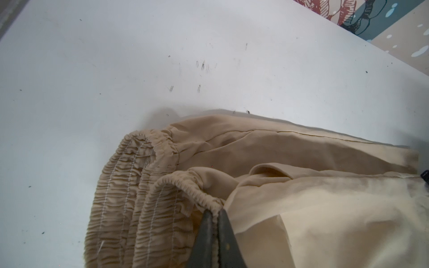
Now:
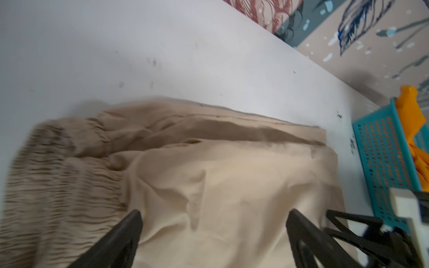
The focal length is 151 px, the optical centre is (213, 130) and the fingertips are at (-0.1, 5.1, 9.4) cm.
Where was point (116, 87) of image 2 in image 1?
[165, 92]
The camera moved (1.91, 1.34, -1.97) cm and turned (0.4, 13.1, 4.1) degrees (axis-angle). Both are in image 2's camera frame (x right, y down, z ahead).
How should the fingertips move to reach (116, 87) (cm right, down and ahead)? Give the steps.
In image 1: (165, 92)
Lens distortion: small
Without the rotation = (165, 92) rotated by (-0.4, -13.1, -4.1) degrees = (120, 94)
Disparity in y = 94 − 87 = 7 px, too small to triangulate
Estimated depth ≈ 21.0 cm
Right of the camera ≈ -13.5 cm
Down from the camera ≈ -5.6 cm
From the fingertips = (right, down, depth) − fingertips = (-13.5, -5.6, 21.0) − (-0.1, 5.1, 9.4) = (-13.4, -10.7, 11.6) cm
Between the fingers? no
